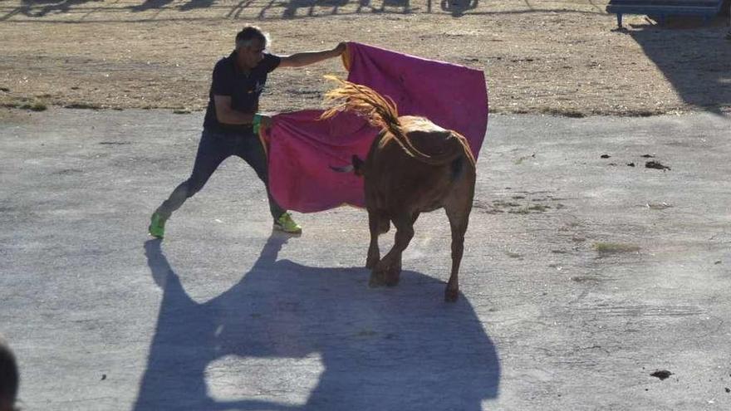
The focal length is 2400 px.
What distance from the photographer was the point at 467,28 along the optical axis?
45805 mm

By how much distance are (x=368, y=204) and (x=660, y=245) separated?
2.93 meters

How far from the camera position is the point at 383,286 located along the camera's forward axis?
50.5 feet

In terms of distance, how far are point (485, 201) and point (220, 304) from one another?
563cm

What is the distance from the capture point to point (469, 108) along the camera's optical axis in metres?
17.5

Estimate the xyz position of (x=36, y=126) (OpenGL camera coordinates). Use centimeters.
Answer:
(-361, 86, -2625)

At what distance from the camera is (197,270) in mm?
16029

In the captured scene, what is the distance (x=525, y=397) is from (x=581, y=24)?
34.7 m

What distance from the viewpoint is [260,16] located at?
51.6 m

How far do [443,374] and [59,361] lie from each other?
2.03 metres

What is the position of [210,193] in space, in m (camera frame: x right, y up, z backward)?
(-1.31, 0.10, -20.27)

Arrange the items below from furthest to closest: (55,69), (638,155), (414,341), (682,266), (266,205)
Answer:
(55,69) > (638,155) > (266,205) > (682,266) > (414,341)

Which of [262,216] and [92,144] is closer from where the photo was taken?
[262,216]

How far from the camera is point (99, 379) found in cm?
1223

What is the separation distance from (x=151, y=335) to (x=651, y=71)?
21.6m

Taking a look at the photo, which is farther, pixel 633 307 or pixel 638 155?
pixel 638 155

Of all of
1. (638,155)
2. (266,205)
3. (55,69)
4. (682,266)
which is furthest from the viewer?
(55,69)

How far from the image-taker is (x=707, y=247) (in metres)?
17.2

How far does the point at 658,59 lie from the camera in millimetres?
36559

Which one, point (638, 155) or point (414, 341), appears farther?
point (638, 155)

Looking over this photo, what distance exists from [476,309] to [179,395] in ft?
10.5

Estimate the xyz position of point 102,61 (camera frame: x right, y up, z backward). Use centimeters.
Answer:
(-404, 221, -3683)

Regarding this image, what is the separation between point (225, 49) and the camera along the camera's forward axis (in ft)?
132
